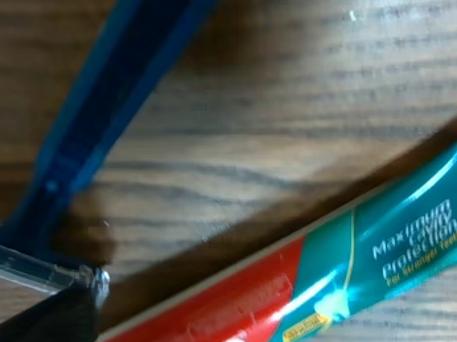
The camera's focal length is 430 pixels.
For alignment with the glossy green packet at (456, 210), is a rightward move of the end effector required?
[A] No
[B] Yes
B
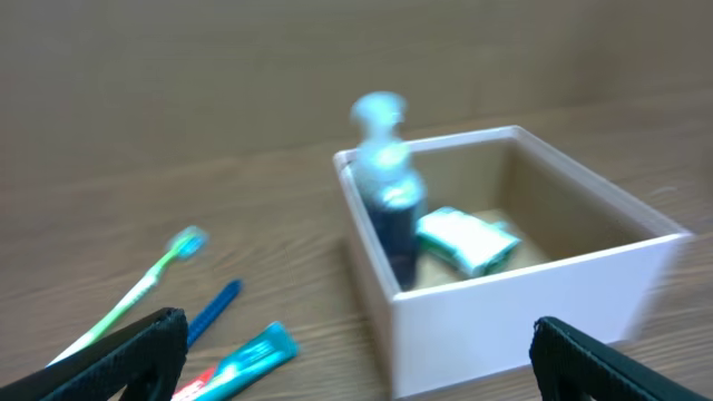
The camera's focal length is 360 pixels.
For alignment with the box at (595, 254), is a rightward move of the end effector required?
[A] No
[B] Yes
B
